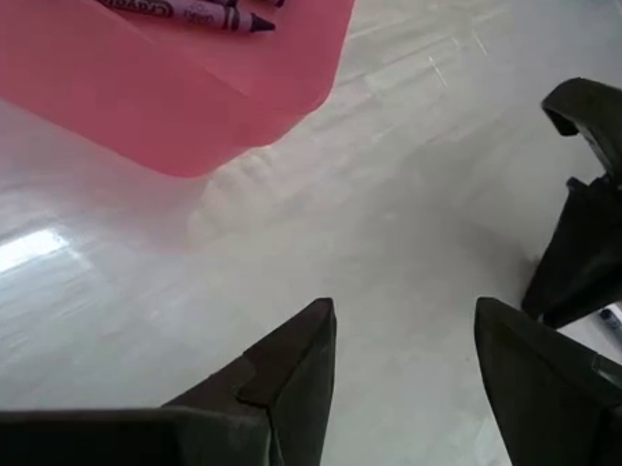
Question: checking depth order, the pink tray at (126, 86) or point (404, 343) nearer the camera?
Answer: pink tray at (126, 86)

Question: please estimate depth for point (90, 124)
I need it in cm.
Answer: 15.3

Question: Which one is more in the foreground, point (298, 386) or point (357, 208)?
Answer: point (298, 386)

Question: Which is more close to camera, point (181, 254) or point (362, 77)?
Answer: point (181, 254)

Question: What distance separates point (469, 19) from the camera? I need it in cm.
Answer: 32.0

